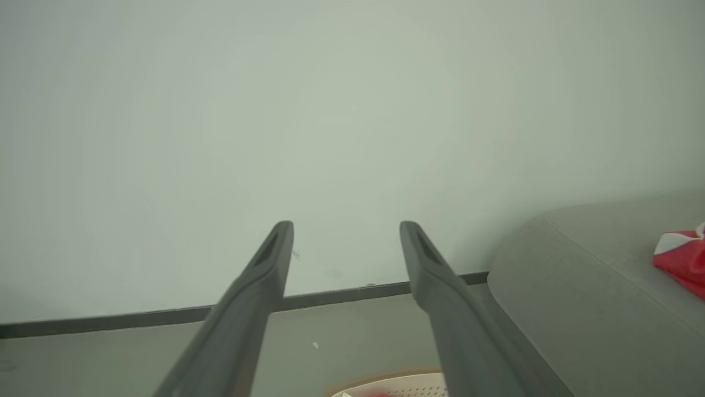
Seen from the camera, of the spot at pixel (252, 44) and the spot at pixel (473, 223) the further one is the spot at pixel (473, 223).
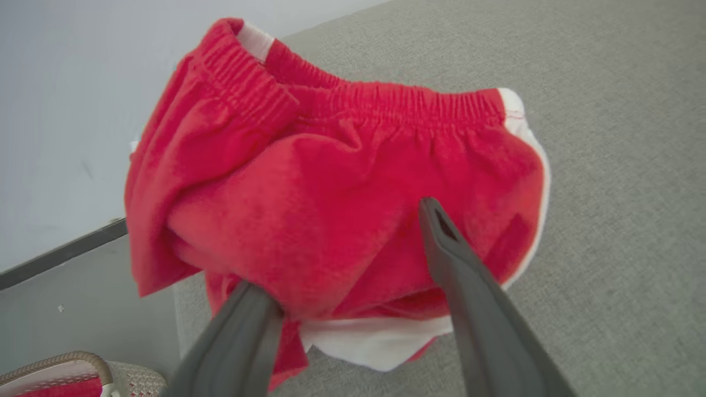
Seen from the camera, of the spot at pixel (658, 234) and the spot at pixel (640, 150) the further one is the spot at pixel (640, 150).
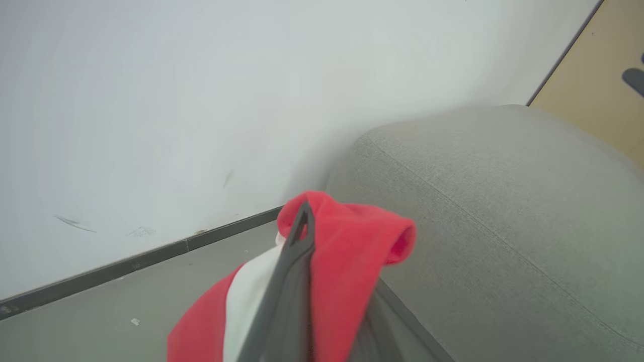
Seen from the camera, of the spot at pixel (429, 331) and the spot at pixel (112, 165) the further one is the spot at pixel (429, 331).
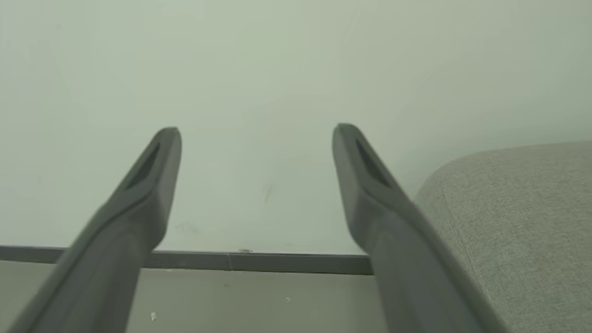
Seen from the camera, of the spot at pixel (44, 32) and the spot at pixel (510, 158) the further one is the spot at pixel (44, 32).
